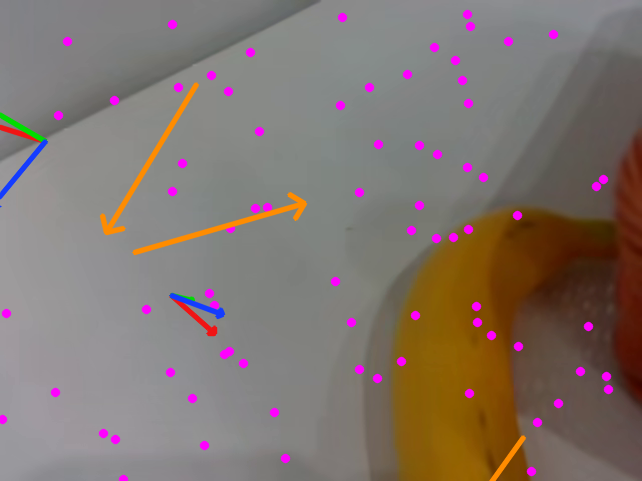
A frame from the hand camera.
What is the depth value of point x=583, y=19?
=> 40.4 cm.
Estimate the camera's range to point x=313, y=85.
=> 36.6 cm.
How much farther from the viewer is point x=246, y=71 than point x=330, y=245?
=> 7.7 cm.
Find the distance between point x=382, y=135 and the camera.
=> 34.0 cm.
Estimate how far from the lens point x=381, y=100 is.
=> 35.7 cm.
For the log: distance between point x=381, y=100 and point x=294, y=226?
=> 10.4 cm.
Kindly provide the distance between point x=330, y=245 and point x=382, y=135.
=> 8.0 cm.
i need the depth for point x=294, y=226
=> 30.4 cm.
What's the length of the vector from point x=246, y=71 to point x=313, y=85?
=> 4.3 cm.
